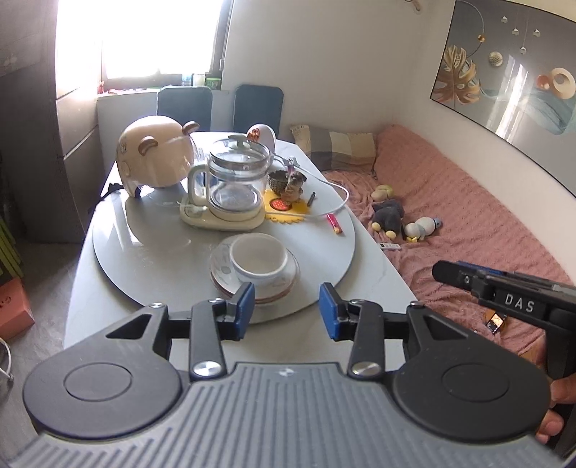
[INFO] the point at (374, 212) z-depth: 1.59 metres.
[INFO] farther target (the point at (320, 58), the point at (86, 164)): The point at (320, 58).
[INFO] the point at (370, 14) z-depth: 1.49 metres.
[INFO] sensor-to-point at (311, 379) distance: 0.06 metres.
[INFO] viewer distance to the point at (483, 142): 1.40 metres.
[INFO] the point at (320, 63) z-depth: 1.71 metres.
